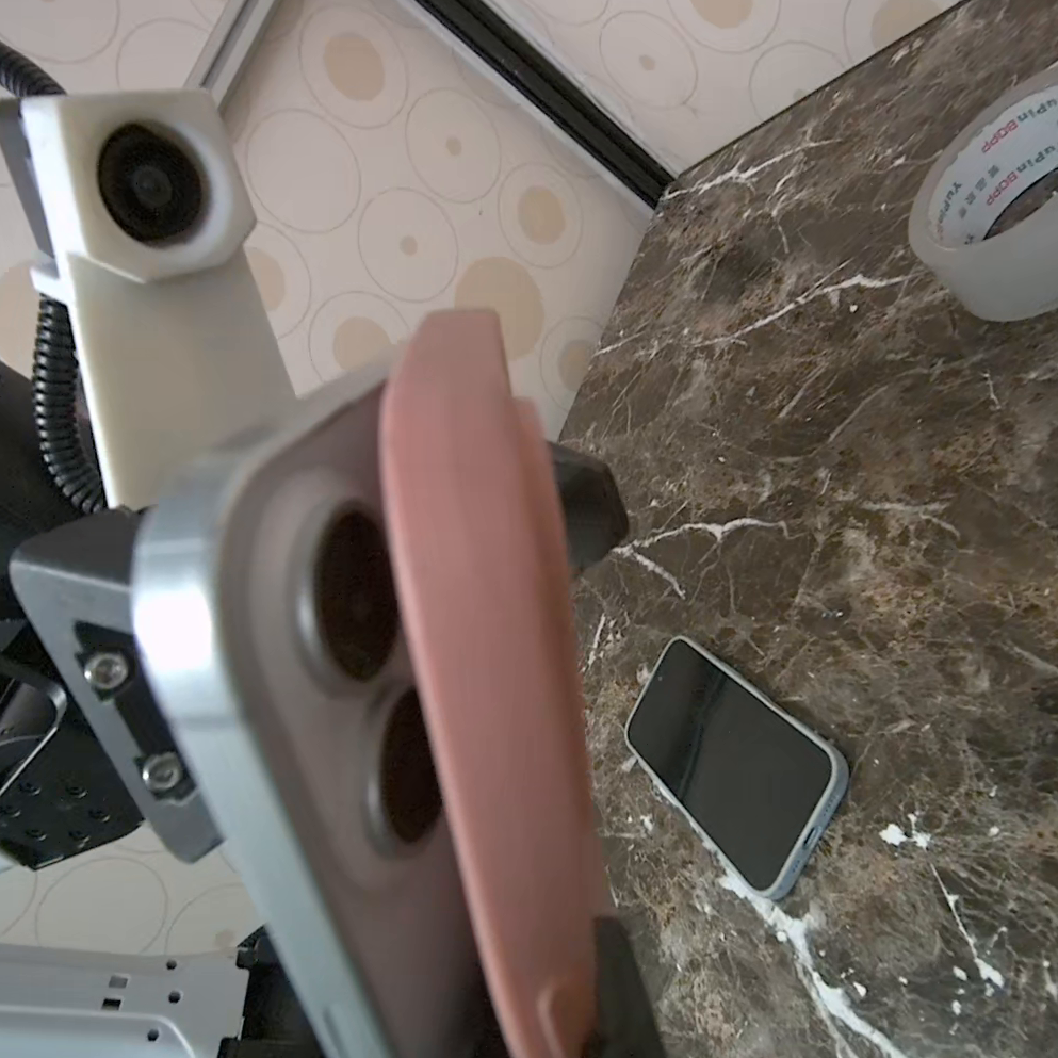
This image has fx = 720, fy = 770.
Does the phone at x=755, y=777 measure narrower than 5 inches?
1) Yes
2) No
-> 1) Yes
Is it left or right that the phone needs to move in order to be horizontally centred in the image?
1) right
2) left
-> 2) left
